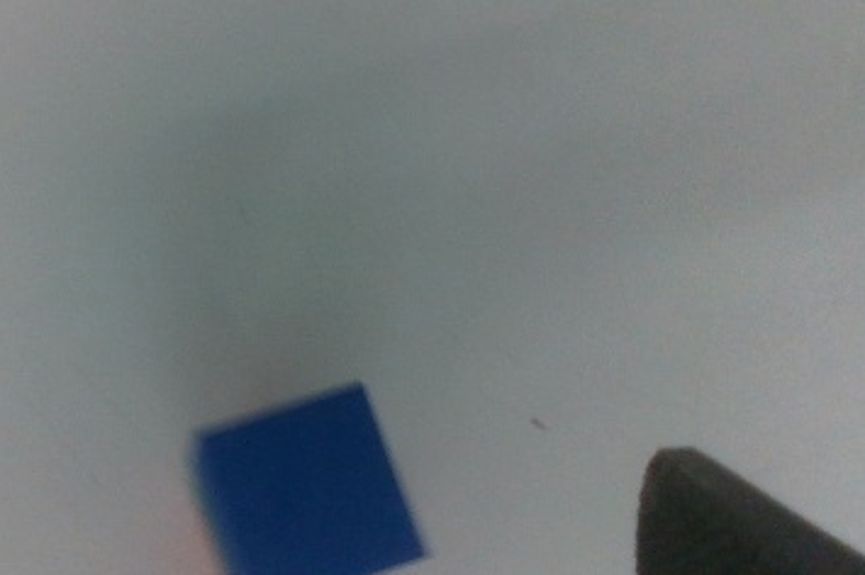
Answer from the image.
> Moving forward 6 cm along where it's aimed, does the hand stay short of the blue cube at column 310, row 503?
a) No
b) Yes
b
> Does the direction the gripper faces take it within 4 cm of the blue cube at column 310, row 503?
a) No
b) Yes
a
